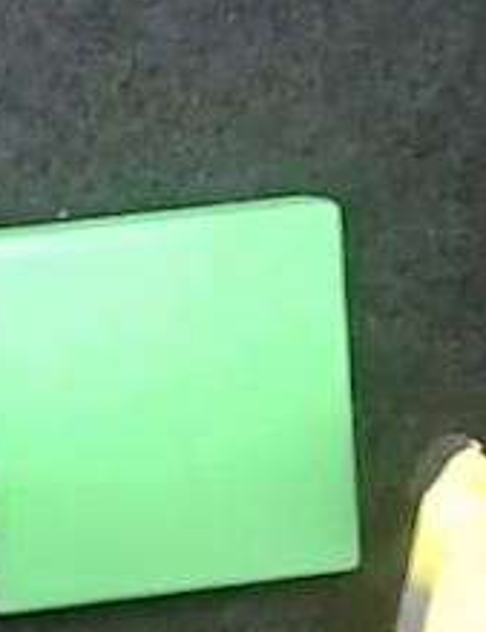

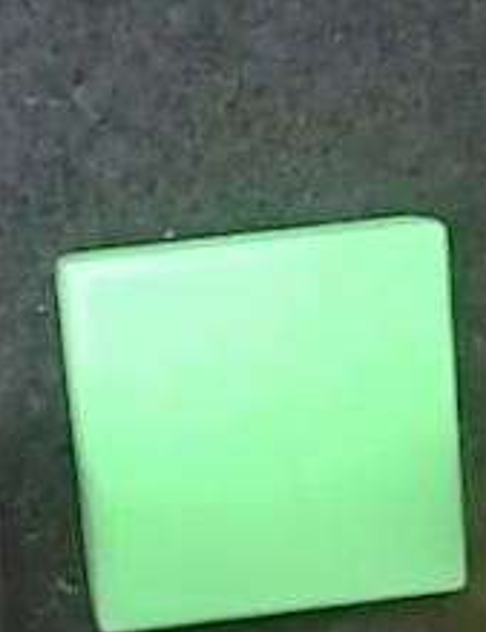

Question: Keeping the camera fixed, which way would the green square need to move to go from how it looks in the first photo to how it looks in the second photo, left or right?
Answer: right

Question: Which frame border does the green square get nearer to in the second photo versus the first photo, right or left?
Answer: right

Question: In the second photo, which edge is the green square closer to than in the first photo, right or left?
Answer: right

